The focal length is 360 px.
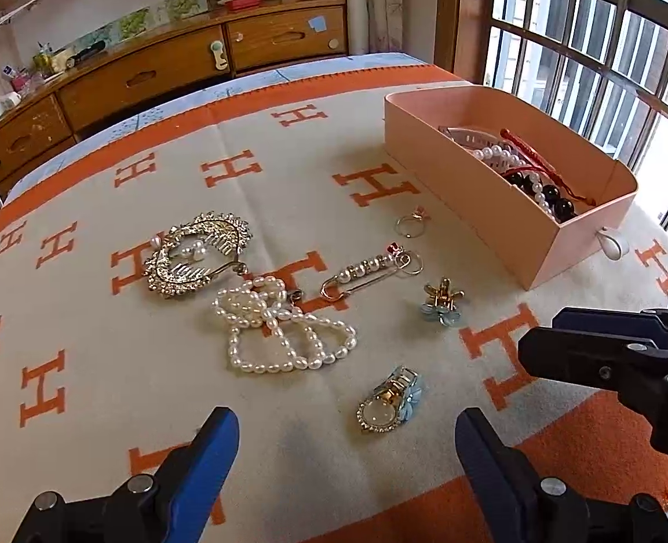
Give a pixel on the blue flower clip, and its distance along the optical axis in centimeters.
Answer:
(391, 401), 14.4 centimeters

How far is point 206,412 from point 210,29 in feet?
3.224

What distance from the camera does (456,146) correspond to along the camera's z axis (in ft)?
0.649

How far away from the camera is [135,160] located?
1.064 ft

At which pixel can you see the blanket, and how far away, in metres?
(102, 369), 0.166 metres

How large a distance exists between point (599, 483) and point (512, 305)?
10.5 centimetres

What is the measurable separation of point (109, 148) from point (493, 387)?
0.465m

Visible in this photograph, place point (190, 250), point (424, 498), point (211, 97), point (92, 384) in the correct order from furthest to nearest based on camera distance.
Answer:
point (211, 97) → point (190, 250) → point (92, 384) → point (424, 498)

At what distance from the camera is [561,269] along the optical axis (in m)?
0.185

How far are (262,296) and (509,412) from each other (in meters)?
0.136

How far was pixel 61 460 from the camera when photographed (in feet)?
0.424

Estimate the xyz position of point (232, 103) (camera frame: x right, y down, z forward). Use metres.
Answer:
(-0.123, -0.208, 0.390)

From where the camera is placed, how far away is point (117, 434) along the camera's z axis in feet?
0.462

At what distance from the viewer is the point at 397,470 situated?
0.414ft

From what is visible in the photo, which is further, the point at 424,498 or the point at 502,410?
the point at 502,410

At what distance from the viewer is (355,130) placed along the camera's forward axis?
31.1cm

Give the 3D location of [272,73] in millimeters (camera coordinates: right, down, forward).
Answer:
(-92, -300, 471)

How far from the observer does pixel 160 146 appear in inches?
13.22

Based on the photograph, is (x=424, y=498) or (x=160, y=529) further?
(x=424, y=498)
